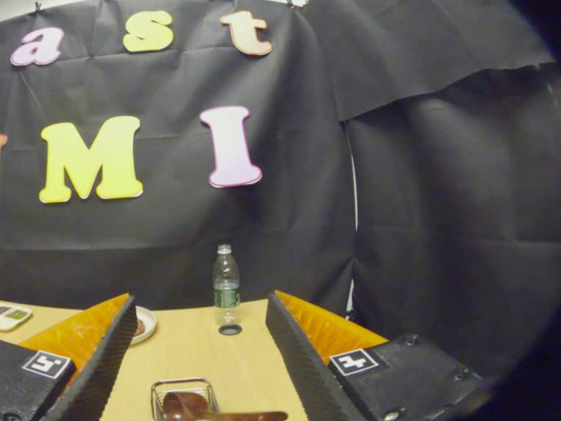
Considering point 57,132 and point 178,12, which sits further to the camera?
point 178,12

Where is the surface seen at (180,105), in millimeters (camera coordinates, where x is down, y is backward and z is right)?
(-382, -733, -298)

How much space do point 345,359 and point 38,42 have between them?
1214 millimetres

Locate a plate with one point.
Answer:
(142, 325)

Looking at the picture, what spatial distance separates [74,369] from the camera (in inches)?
2.13

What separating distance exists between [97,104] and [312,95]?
757 mm

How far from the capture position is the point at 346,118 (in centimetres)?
91.3

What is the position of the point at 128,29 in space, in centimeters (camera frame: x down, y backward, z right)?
(-75.7, -62.0, -48.2)

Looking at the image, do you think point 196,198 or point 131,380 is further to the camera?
point 196,198

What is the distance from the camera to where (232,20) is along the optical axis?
78.6 cm

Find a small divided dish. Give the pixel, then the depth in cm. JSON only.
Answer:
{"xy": [2, 316], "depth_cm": 33.6}

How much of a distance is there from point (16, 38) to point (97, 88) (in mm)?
532

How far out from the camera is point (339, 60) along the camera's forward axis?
0.854 m

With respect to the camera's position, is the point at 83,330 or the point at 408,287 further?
the point at 408,287

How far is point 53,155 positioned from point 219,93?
59.5 centimetres

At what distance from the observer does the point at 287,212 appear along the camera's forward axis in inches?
34.70

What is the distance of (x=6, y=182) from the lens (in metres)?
0.478

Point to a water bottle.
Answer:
(226,282)

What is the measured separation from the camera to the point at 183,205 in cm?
73.4

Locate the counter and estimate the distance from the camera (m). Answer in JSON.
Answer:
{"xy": [196, 349], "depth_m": 0.453}

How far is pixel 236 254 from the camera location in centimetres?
80.8
